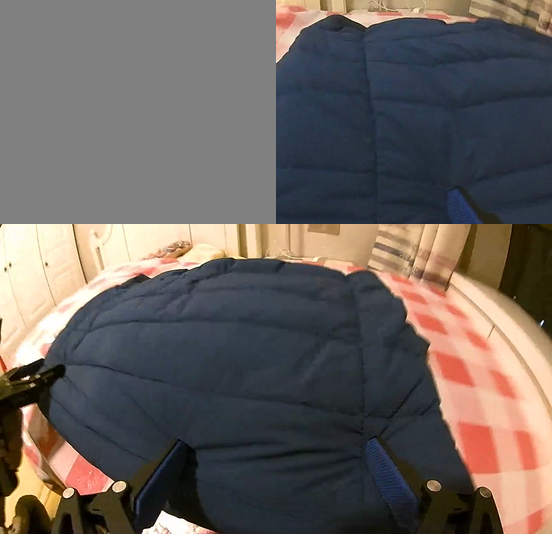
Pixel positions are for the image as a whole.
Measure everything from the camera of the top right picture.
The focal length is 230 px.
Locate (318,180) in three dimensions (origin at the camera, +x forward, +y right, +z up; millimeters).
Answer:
(98, -43, -32)

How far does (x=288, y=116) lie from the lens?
0.388 ft

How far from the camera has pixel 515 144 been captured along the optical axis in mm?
132

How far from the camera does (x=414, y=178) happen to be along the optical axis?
4.39 inches

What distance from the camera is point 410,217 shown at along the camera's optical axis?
98 millimetres

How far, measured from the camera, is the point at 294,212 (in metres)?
0.087

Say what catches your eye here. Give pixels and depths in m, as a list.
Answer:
- large navy quilted jacket [426, 113]: 0.140 m

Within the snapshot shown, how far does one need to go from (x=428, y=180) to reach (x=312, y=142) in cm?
6.2

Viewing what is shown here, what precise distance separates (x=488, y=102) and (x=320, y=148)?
0.109 metres

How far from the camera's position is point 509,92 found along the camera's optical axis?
15.8cm

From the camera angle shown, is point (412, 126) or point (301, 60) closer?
point (412, 126)

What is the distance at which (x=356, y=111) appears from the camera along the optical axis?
0.130 meters

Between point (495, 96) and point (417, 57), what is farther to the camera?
point (417, 57)

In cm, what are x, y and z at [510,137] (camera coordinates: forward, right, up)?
(13.5, 6.0, -1.4)

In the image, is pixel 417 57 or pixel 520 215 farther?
pixel 417 57

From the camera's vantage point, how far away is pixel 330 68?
156mm

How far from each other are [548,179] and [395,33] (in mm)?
177

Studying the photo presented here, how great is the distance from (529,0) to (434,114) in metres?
0.899
